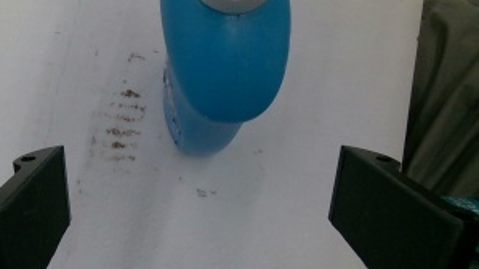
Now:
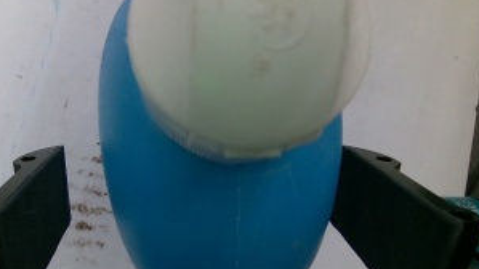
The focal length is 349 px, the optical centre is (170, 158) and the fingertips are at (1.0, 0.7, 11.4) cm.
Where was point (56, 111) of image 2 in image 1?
[89, 58]
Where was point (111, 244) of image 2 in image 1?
[140, 157]
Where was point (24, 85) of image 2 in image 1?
[62, 39]
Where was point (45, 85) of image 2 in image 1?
[78, 39]
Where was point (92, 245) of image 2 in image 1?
[125, 159]
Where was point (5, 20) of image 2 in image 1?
out of view
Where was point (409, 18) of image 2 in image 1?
out of view
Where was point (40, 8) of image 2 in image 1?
out of view
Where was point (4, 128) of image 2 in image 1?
[48, 74]
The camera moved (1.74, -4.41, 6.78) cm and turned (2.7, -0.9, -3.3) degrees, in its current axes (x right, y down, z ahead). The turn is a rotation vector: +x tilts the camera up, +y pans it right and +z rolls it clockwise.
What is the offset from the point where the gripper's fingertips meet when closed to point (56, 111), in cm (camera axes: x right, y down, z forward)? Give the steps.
In image 1: (89, 58)
Lens distortion: small
With the camera's turn undone = (89, 58) rotated by (-2.7, 0.9, 3.3) degrees = (101, 72)
Shift in x = 101 − 56 = 45 px
Pixels from centre = 101 − 170 = -69 px
Depth = (focal length × move right − pixels from centre × move ahead) ÷ shift = (349 × 1.74 − (-69) × 6.78) ÷ 45 = (607.26 − (-467.82)) ÷ 45 = 1075.08 ÷ 45 = 23.9 cm
Right of the camera = (x − centre x) × depth ÷ focal length = (56 − 170) × 23.9 ÷ 349 = -7.8 cm
Down from the camera = (y − centre y) × depth ÷ focal length = (111 − 158) × 23.9 ÷ 349 = -3.2 cm
From the fingertips = (right, down, depth) − fingertips = (-7.8, -3.2, 23.9) − (1.0, 0.7, 11.4) = (-8.8, -3.9, 12.5) cm
Is that point where the fingertips would close? no
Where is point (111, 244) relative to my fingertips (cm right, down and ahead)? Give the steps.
In image 1: (140, 157)
Lens distortion: small
With the camera's turn undone = (140, 157) rotated by (-2.7, 0.9, 3.3) degrees = (145, 172)
Shift in y = 172 − 244 = -72 px
Pixels from centre = 172 − 158 = 14 px
Depth = (focal length × move down − pixels from centre × move ahead) ÷ shift = (349 × (-4.41) − 14 × 6.78) ÷ (-72) = (-1539.09 − 94.92) ÷ (-72) = -1634.01 ÷ (-72) = 22.7 cm
Right of the camera = (x − centre x) × depth ÷ focal length = (111 − 170) × 22.7 ÷ 349 = -3.8 cm
Down from the camera = (y − centre y) × depth ÷ focal length = (244 − 158) × 22.7 ÷ 349 = 5.6 cm
From the fingertips = (right, down, depth) − fingertips = (-3.8, 5.6, 22.7) − (1.0, 0.7, 11.4) = (-4.8, 4.9, 11.3) cm
Is that point where the fingertips would close? no
